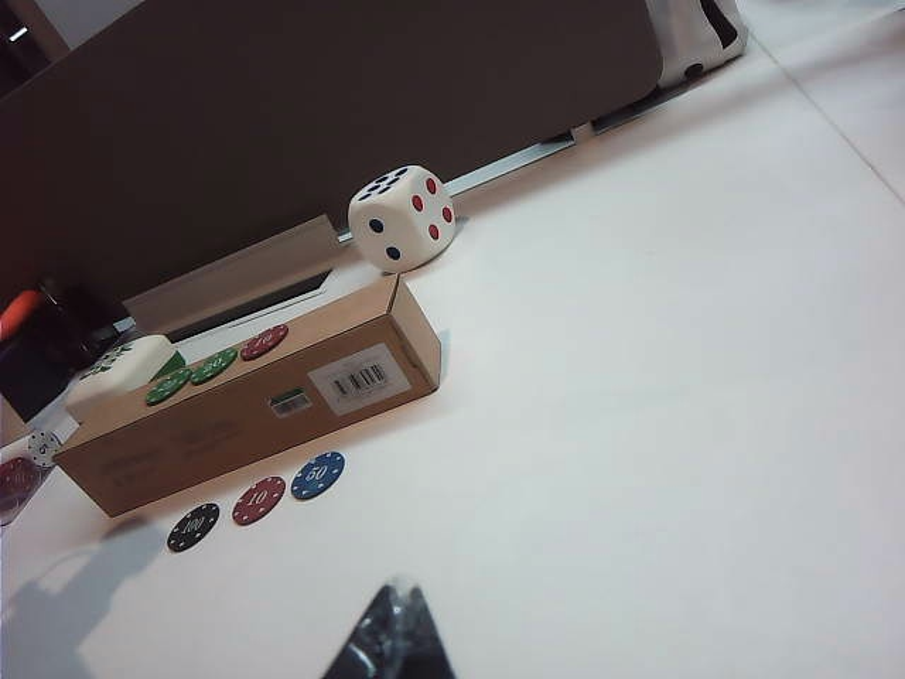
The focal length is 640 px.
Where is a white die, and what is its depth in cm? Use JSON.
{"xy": [403, 215], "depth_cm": 61.5}
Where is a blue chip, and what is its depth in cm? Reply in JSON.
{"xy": [318, 474], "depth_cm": 41.6}
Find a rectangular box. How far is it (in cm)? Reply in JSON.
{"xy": [214, 432], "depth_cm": 46.1}
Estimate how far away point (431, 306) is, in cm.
55.5
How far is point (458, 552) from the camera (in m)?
0.305
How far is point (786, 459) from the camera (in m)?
0.264
